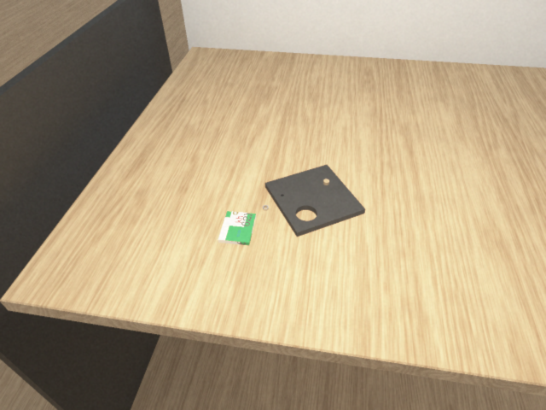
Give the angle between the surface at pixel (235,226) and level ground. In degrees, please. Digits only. 0
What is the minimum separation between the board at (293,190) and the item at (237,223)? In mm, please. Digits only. 43
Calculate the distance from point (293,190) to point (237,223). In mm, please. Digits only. 122
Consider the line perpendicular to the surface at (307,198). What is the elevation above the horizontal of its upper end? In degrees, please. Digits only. 90
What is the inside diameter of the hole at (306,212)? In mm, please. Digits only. 36
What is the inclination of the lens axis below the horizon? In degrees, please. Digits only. 44
